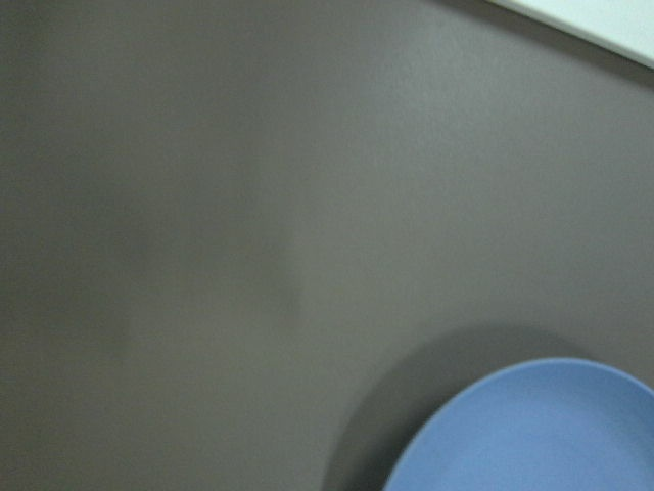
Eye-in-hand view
Where in the image can you see the plate? If it isn't there, say none. Answer: [532, 430]
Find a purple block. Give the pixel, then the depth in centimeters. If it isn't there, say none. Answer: none
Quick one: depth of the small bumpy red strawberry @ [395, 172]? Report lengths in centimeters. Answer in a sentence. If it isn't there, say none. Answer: none
